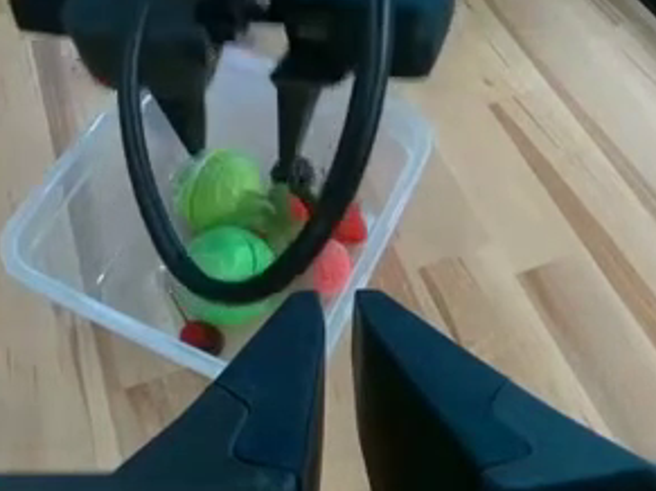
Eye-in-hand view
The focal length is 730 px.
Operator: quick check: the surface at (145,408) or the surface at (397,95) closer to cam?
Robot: The surface at (145,408)
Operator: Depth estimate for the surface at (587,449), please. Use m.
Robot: 0.065 m
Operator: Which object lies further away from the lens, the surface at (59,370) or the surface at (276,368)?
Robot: The surface at (59,370)
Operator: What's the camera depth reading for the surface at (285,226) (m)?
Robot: 0.396 m
